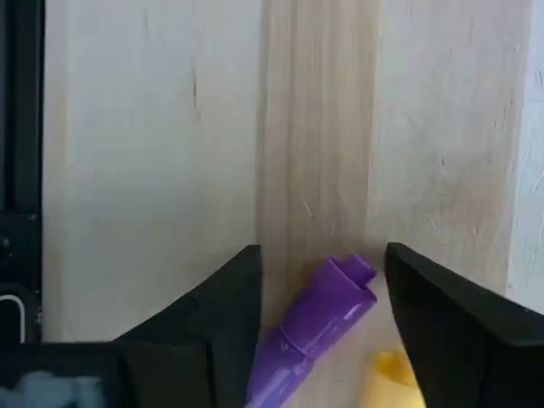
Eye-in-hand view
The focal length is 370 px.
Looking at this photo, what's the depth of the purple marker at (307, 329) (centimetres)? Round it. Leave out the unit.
10

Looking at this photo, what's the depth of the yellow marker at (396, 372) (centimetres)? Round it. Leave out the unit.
10

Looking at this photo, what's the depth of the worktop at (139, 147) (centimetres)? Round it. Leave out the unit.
10

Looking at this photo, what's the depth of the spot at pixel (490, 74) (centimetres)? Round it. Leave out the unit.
9

